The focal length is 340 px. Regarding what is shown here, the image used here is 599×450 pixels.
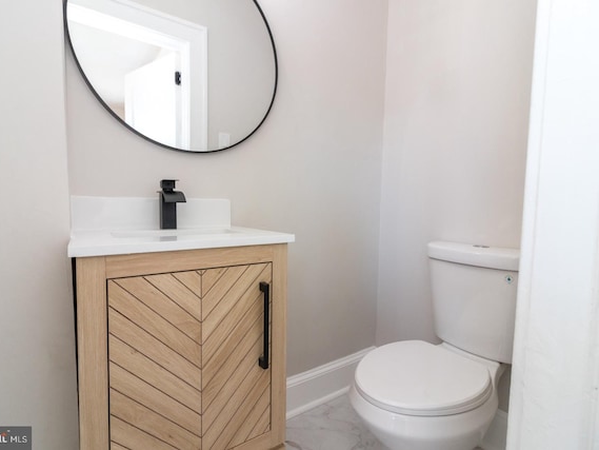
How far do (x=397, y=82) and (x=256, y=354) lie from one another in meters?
1.56

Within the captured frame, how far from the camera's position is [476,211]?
1505mm

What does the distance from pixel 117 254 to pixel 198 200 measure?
0.55 m

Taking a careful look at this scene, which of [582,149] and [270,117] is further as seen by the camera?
[270,117]

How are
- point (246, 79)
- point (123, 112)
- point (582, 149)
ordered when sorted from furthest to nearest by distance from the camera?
point (246, 79) → point (123, 112) → point (582, 149)

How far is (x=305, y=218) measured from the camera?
164 cm

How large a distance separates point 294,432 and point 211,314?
2.95ft

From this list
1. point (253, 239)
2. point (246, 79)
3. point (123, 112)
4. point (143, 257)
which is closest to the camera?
point (143, 257)

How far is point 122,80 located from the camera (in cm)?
114

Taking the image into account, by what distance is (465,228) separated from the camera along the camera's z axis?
154 centimetres

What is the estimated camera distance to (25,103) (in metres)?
0.86

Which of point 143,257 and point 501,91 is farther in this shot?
point 501,91

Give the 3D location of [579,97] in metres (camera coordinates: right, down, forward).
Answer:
(0.35, -0.16, 0.44)

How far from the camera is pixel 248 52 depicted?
1.40 metres

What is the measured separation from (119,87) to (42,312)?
0.73 m

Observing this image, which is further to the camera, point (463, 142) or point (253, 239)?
point (463, 142)

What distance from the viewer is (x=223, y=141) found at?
137 centimetres

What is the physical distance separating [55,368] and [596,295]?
119 cm

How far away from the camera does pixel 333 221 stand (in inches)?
68.7

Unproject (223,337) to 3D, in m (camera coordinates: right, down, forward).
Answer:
(-0.21, 0.31, 0.94)

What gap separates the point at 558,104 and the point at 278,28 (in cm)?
132

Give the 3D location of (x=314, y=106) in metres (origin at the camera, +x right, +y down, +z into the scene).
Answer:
(0.07, -0.56, 1.63)

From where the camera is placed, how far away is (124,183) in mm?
1166
